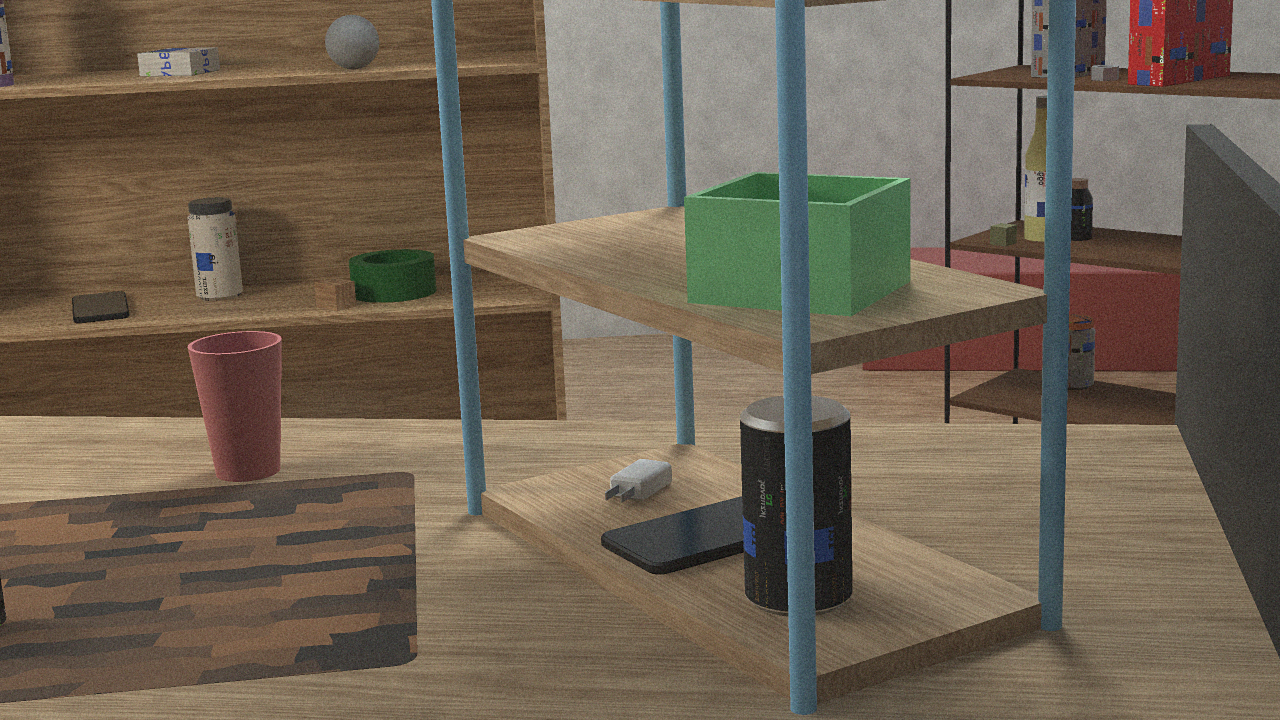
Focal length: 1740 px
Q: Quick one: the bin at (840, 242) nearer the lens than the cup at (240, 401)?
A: yes
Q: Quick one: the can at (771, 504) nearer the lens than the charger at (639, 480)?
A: yes
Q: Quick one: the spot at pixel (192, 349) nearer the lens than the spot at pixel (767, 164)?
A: yes
